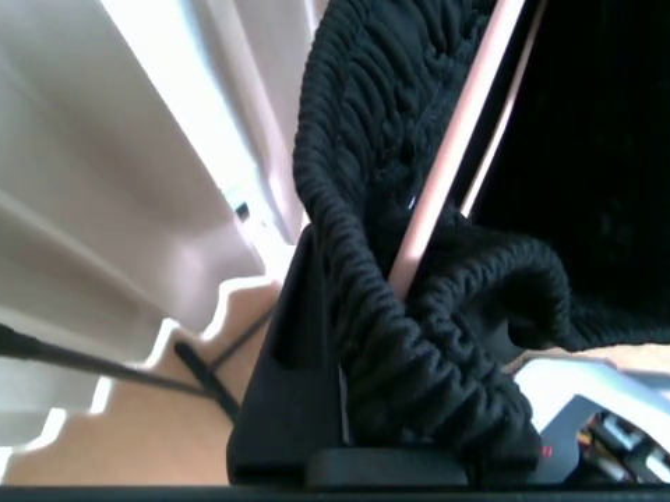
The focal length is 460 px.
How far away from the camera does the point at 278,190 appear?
1008 mm

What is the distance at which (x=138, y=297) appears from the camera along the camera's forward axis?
0.97 metres

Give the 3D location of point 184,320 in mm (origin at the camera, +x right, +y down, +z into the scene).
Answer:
(-387, 178, 1161)

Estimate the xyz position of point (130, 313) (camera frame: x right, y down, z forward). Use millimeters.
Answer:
(-458, 139, 1003)

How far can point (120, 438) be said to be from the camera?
46.18 inches

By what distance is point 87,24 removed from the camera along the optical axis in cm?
47.8

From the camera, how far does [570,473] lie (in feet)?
2.90

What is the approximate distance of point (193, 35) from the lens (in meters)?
0.58

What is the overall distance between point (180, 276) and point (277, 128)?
1.339 feet

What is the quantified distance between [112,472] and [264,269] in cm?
65.1

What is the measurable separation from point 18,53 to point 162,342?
91.1cm

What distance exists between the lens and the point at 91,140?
1.985 feet

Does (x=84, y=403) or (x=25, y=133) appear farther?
(x=84, y=403)

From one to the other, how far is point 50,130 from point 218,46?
242 millimetres

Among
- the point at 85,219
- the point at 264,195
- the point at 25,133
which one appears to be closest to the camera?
the point at 25,133

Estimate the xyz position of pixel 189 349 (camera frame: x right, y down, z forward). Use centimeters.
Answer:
(-40.2, 27.1, 123.9)

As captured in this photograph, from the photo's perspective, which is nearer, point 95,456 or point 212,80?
point 212,80

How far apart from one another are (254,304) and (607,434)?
2.880ft

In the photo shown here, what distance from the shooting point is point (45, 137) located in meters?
0.55

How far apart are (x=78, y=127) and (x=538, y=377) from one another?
92.8cm

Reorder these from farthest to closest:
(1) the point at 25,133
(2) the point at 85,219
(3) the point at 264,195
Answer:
(3) the point at 264,195, (2) the point at 85,219, (1) the point at 25,133

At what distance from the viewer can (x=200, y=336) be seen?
49.32 inches

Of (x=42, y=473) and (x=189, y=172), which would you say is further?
(x=42, y=473)
